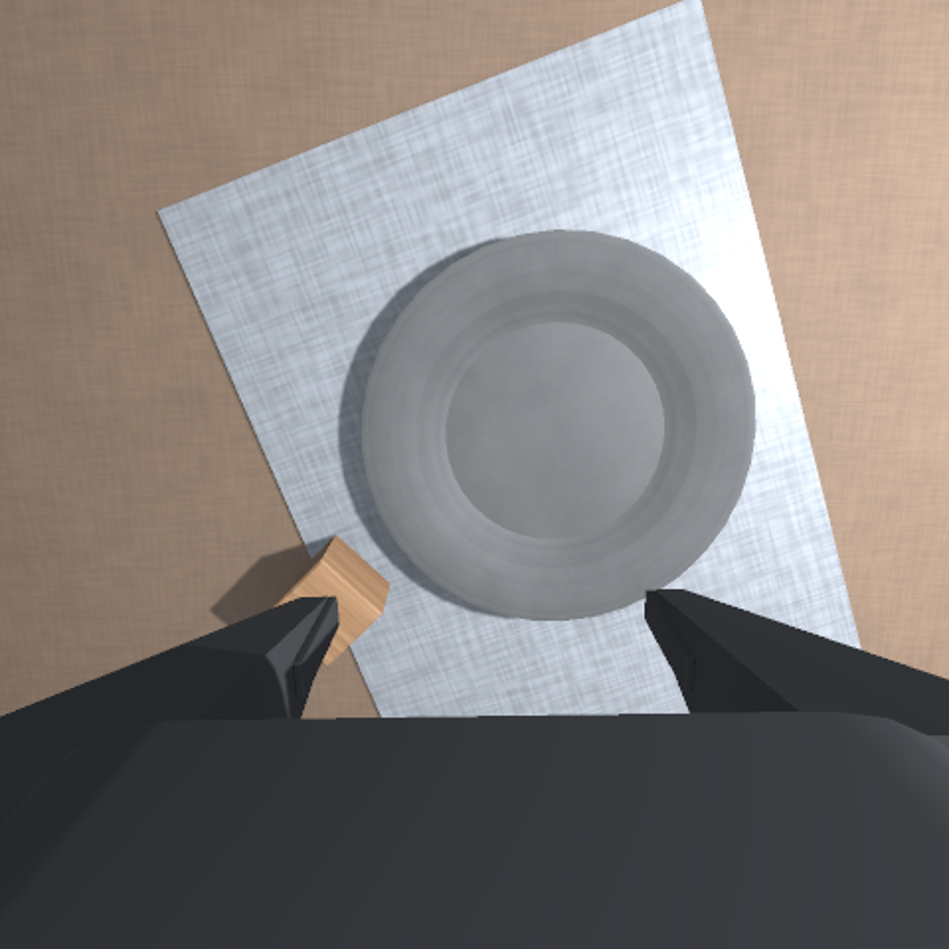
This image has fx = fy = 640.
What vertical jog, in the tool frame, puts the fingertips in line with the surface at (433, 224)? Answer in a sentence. I'd say 11.8 centimetres up.
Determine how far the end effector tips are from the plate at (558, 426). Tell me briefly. Close to 27.5 centimetres.
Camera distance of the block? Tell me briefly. About 37.8 centimetres.
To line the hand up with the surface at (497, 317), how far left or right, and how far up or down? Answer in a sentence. The offset is 0.7 centimetres right and 6.4 centimetres up.
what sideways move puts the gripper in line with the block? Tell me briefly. About 8.2 centimetres left.
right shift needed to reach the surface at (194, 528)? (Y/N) N
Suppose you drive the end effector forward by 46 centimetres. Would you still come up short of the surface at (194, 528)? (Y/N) N
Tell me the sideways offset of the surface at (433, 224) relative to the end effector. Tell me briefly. Estimate: 3.2 centimetres left.
